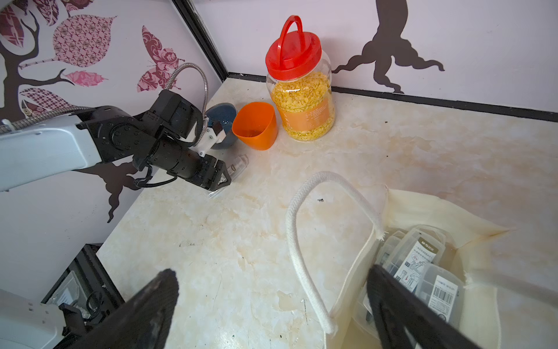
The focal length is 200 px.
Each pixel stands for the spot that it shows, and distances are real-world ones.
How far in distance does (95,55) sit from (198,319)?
25.89 inches

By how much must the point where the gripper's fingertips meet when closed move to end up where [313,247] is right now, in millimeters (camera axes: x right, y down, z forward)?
(82, 98, 297)

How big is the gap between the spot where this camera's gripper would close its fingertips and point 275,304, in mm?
329

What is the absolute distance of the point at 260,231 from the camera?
1.453 feet

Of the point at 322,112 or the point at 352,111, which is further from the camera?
the point at 352,111

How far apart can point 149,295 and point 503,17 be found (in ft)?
1.870

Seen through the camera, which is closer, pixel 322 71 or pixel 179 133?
pixel 179 133

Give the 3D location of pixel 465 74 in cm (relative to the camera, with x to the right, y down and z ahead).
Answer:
(40.2, -18.2, 40.6)

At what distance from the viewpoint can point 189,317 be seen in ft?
1.331

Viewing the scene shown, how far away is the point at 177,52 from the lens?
2.186ft

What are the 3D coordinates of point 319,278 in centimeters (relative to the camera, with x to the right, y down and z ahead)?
(8.9, 19.1, 36.2)

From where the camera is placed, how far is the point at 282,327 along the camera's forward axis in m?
0.345

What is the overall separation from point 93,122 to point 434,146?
0.597 meters

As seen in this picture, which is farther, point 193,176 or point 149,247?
point 149,247

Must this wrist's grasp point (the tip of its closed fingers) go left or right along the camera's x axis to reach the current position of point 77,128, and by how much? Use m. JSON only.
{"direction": "left", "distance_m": 0.255}

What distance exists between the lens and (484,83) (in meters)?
0.399

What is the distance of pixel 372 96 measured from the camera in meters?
0.528

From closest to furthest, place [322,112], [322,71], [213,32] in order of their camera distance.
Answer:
[322,71], [322,112], [213,32]

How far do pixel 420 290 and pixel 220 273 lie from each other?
357 mm

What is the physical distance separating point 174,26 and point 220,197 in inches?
21.56

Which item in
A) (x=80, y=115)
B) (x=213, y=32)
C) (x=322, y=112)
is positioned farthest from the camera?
(x=213, y=32)

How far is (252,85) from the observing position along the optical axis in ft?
2.368

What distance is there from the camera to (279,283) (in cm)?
38.1

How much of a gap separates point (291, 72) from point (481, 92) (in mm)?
410

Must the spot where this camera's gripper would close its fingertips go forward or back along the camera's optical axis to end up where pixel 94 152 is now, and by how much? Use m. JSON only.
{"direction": "forward", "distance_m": 0.179}

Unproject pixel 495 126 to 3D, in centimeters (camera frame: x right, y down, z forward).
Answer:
(44.1, -7.5, 38.4)

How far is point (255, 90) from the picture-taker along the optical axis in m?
0.701
